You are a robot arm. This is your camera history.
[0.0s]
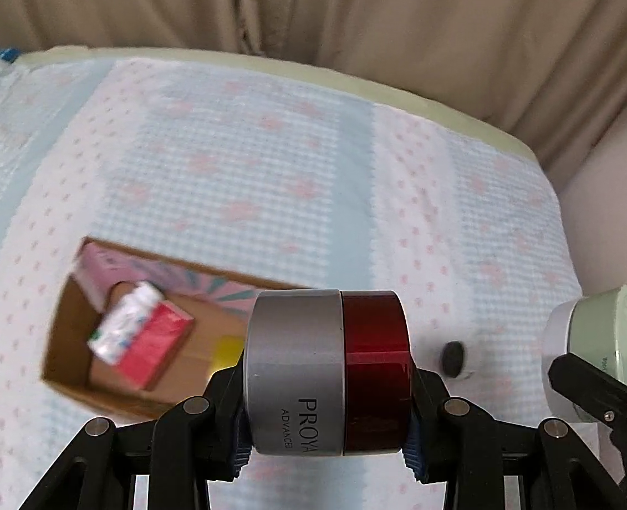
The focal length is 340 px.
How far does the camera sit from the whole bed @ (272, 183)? That's 59.4 centimeters.
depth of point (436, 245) Approximately 61.4 centimeters.
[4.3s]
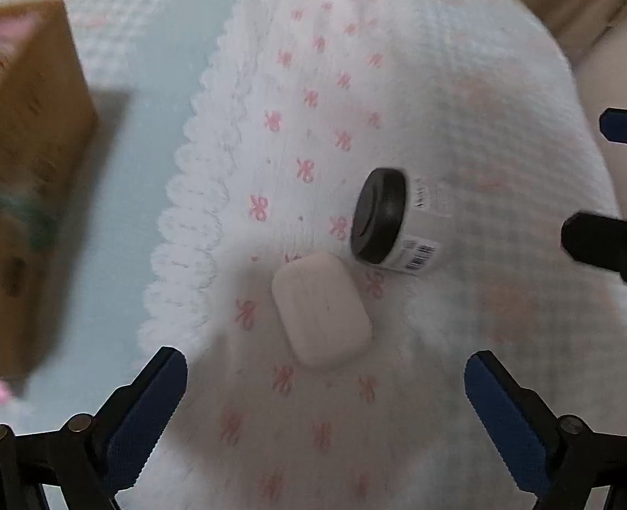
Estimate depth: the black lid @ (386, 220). Close to 17.5 centimeters.
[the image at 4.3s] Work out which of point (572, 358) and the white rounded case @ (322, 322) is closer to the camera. The white rounded case @ (322, 322) is closer.
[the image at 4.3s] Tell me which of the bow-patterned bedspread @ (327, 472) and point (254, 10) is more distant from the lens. Point (254, 10) is the more distant one.
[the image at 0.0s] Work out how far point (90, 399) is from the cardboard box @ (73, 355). Just about 7.3 centimeters.
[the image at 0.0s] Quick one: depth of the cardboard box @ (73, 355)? 32.3 centimeters or so.
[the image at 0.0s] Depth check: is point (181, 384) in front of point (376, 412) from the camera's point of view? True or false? False.
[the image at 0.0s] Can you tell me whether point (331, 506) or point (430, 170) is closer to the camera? The nearer one is point (331, 506).
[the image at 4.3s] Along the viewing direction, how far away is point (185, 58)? Close to 24.7 centimeters.
